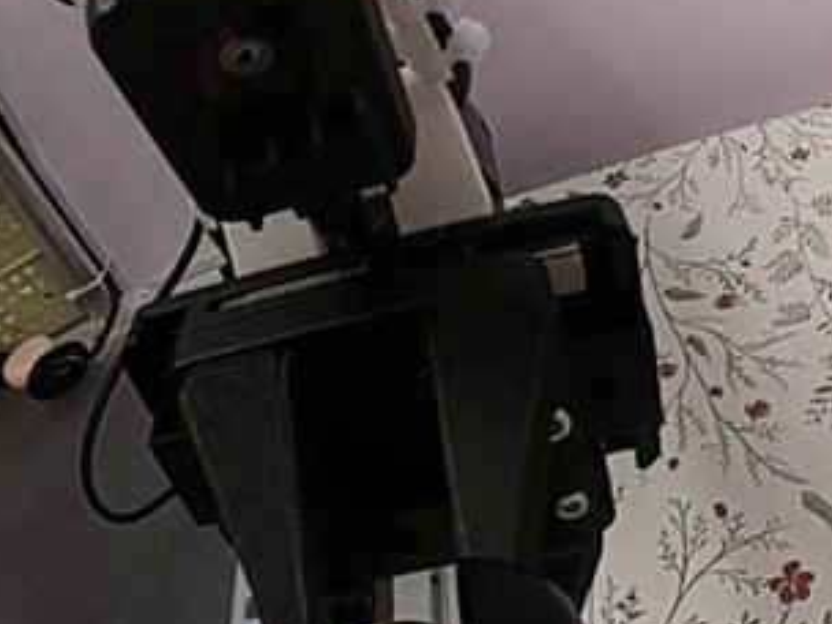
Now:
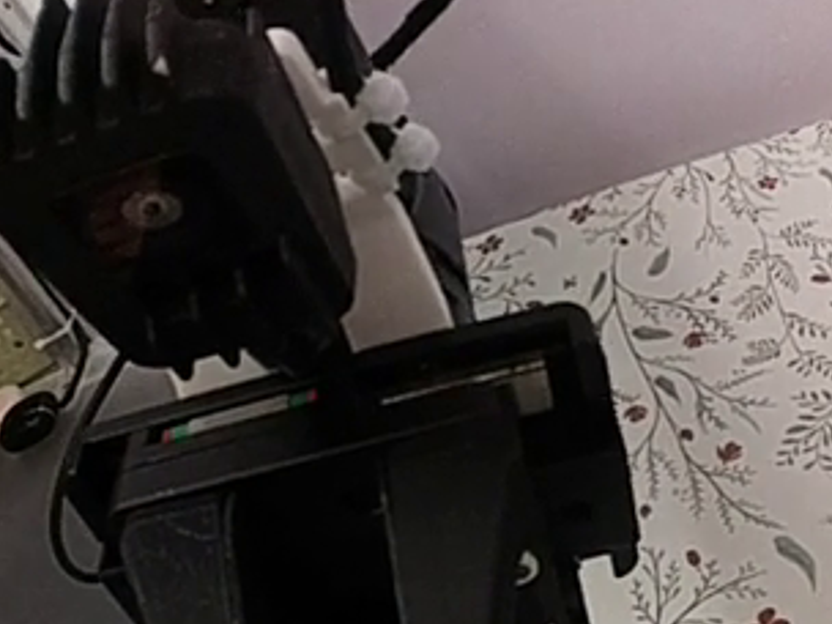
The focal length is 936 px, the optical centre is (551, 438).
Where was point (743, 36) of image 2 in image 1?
[779, 12]
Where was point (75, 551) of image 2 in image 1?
[106, 492]
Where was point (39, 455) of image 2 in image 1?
[67, 404]
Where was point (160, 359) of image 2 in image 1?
moved
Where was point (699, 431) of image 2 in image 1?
[728, 388]
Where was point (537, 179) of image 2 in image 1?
[572, 146]
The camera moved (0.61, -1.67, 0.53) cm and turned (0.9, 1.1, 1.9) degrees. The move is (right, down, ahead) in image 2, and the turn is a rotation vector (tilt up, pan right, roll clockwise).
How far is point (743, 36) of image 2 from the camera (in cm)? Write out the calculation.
In image 1: (779, 12)
Lens distortion: too large to triangulate
Depth ≈ 60.9 cm
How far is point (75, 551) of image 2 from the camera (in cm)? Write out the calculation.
In image 1: (106, 492)
Lens distortion: too large to triangulate
Depth ≈ 53.3 cm
